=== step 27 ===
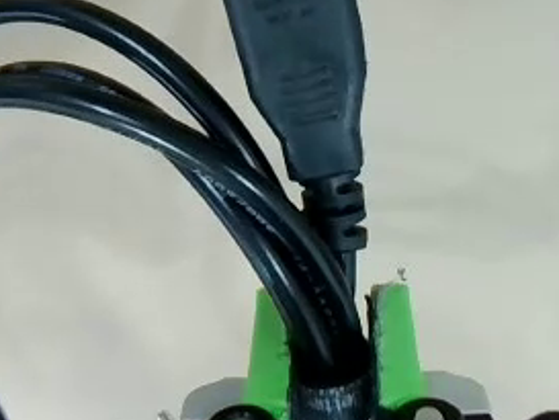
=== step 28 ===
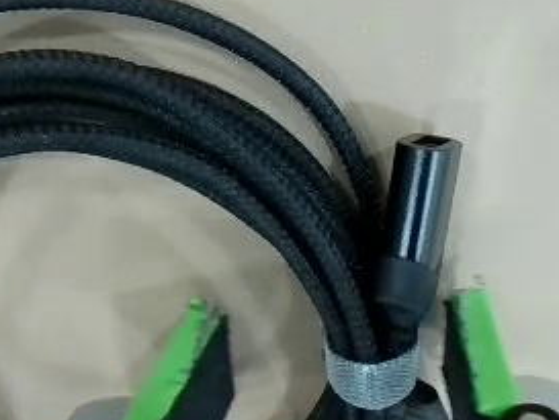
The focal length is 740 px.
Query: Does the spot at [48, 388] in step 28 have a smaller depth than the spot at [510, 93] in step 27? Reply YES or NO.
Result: YES
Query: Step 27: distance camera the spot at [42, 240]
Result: 31.9 cm
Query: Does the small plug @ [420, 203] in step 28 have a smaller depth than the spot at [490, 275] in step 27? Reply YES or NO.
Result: YES
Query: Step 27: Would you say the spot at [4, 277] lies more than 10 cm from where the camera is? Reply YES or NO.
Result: YES
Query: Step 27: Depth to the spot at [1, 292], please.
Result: 33.7 cm
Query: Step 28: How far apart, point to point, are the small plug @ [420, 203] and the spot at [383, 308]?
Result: 2.1 cm
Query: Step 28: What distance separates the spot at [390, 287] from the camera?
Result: 13.3 cm
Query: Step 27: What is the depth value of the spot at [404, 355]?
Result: 12.2 cm
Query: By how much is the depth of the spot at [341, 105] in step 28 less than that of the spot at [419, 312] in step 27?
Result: 17.8 cm
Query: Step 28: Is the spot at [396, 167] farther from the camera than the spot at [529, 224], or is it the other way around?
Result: the spot at [529, 224]
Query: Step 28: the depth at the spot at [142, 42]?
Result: 12.7 cm
